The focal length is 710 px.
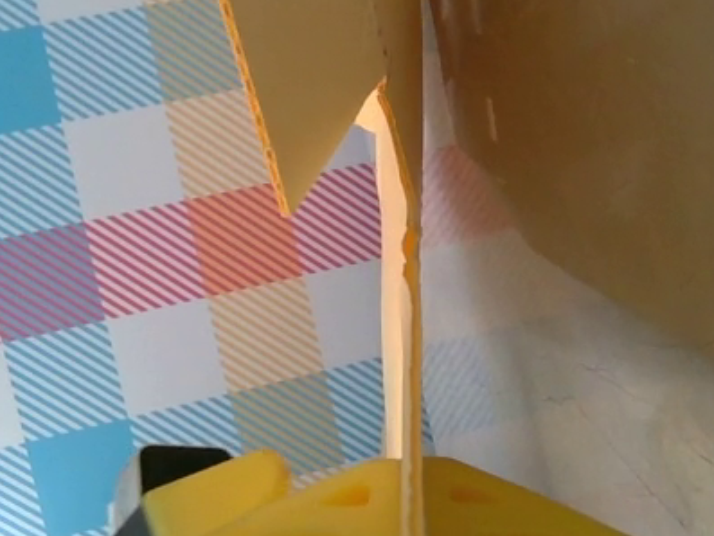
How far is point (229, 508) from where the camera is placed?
0.186 meters

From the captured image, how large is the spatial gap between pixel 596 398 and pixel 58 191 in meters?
0.541

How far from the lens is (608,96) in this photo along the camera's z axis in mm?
143

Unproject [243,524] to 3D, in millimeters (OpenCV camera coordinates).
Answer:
(-11, 26, 74)

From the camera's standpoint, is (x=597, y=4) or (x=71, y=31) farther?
(x=71, y=31)

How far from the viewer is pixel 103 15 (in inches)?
24.15

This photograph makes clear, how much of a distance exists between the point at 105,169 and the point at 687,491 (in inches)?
22.26

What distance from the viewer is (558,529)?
7.1 centimetres

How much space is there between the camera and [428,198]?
0.364 meters

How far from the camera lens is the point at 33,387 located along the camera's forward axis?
0.619 m

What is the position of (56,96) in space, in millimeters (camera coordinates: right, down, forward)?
(-257, -148, 612)

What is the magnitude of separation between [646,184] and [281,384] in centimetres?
53.1

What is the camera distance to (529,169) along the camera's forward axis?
20.1 centimetres

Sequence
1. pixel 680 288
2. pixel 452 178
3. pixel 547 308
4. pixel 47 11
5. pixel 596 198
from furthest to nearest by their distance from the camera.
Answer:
pixel 47 11
pixel 452 178
pixel 547 308
pixel 596 198
pixel 680 288

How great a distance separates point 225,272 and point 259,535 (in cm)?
56.8

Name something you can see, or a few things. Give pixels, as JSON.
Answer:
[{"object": "paper box", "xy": [389, 65]}]

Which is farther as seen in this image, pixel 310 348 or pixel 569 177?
pixel 310 348

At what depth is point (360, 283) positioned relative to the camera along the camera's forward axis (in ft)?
2.102
